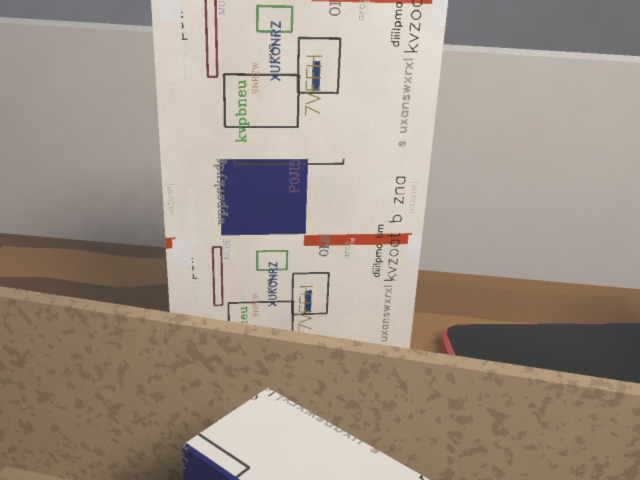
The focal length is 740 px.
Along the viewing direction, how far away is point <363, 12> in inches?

8.3 inches

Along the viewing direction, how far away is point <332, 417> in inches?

8.7 inches

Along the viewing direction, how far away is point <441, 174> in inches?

20.0 inches

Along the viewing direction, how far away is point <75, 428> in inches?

9.7 inches

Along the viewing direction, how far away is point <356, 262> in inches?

9.7 inches

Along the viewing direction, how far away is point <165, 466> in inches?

9.7 inches

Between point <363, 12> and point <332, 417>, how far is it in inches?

4.7 inches

